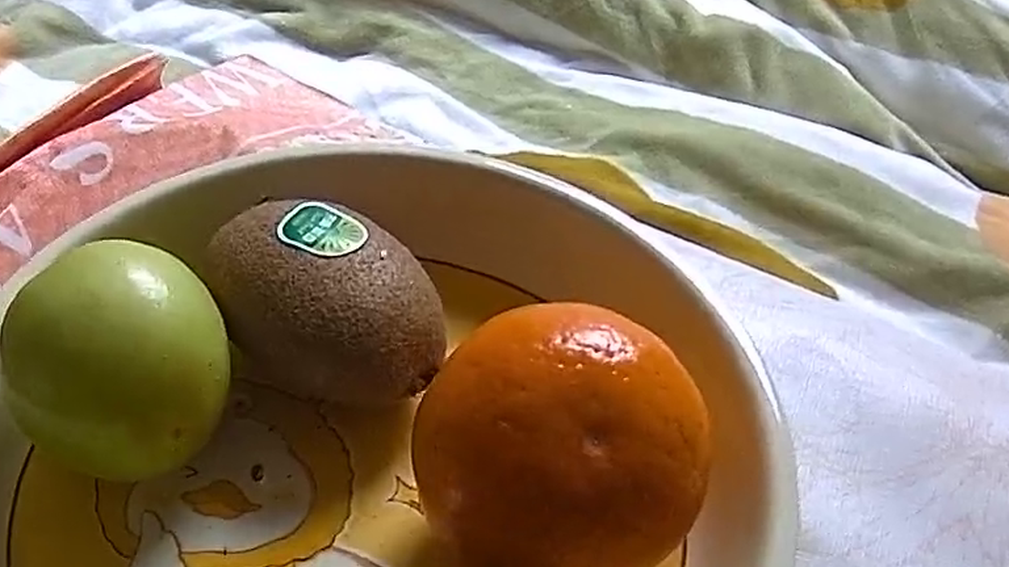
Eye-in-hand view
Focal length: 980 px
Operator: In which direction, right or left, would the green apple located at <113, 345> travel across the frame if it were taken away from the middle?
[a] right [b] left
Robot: [b]
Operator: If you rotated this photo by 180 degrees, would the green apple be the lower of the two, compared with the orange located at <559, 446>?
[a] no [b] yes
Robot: [b]
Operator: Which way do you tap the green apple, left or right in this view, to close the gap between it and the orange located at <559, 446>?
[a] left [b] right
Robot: [b]
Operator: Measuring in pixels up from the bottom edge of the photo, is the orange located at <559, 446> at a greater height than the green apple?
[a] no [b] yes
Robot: [a]
